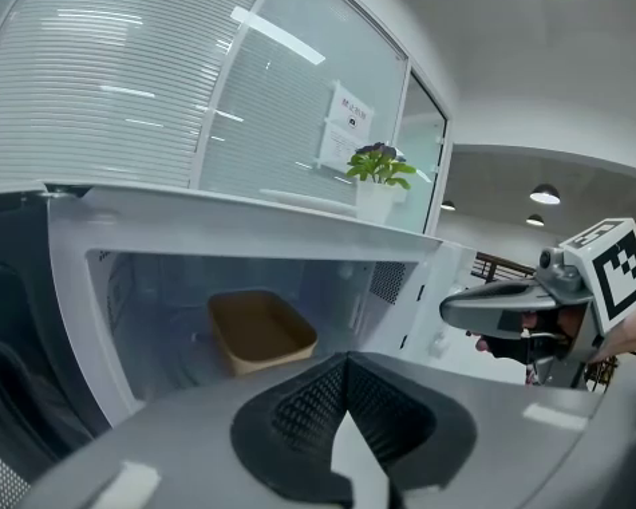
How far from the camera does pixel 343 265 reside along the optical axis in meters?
0.326

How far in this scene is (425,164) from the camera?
1695 mm

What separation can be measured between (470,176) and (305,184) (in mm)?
2903

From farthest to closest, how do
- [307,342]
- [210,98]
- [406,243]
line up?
1. [210,98]
2. [307,342]
3. [406,243]

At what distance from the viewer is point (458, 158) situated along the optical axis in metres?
2.151

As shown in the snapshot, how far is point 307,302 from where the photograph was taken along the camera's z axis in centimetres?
40.1

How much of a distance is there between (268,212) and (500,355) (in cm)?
26.0

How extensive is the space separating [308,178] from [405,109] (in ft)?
3.682

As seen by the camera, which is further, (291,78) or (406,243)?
(291,78)

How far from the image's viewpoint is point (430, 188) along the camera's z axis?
1.868 meters

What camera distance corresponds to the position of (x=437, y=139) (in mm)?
1723

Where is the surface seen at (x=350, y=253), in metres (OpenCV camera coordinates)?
(0.025, -0.001, 0.156)

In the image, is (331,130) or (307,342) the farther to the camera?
(331,130)

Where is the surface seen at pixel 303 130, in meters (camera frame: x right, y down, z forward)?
(-0.085, -0.599, 0.898)

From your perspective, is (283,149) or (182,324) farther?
(283,149)

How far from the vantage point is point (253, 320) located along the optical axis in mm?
320

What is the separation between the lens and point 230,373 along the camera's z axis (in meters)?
0.216

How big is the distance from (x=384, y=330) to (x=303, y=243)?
197 mm

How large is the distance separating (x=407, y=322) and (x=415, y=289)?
0.164ft

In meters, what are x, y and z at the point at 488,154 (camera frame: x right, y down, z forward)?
(2.010, -1.238, 1.777)

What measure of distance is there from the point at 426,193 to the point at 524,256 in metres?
2.947

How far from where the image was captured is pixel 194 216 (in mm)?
96

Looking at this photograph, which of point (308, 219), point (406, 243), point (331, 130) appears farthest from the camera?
point (331, 130)
